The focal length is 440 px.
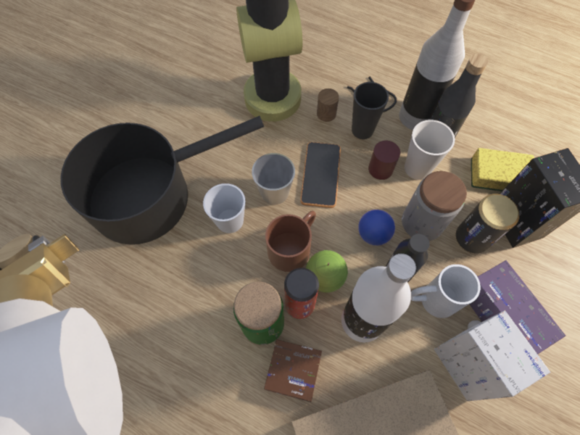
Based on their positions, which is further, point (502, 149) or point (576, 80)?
point (576, 80)

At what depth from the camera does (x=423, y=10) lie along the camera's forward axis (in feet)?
3.587

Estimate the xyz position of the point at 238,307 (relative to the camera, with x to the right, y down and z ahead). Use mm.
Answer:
(-75, 131, 642)

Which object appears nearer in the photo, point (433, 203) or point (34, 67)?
point (433, 203)

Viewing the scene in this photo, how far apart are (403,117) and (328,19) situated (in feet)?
1.130

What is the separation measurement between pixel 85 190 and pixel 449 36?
71.7cm

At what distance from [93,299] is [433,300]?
1.951ft

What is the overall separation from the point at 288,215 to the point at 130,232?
0.283 meters

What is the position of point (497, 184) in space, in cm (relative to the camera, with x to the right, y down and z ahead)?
(40.6, -6.4, 86.0)

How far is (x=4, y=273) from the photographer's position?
39.8cm

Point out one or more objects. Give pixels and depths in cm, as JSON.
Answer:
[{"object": "cylinder", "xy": [383, 159], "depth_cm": 83.6}, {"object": "sponge", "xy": [496, 168], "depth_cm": 85.8}, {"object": "box", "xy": [544, 196], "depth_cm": 70.8}, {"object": "cup", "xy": [431, 142], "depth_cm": 86.4}]

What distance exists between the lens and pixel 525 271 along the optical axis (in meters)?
0.812

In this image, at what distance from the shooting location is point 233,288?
2.619ft

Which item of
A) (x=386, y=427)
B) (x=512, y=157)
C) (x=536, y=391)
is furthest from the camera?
(x=512, y=157)

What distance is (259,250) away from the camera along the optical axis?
2.721 ft

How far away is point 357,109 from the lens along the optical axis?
2.780 feet

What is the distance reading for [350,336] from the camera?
2.472 feet

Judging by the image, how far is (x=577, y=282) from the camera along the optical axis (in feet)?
2.634
